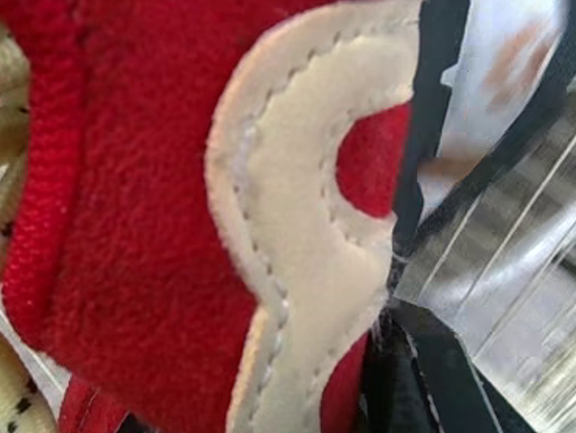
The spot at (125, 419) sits 2.5 inches from the camera.
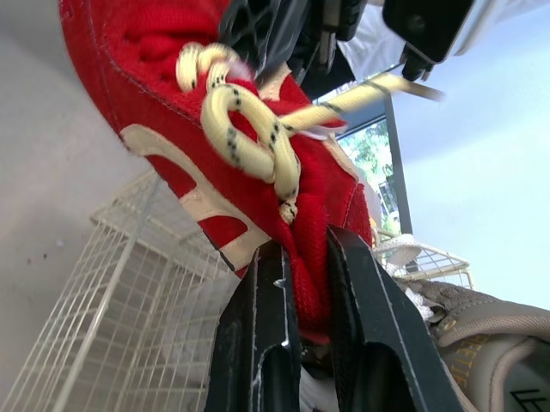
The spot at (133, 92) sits 3.8 inches from the camera.
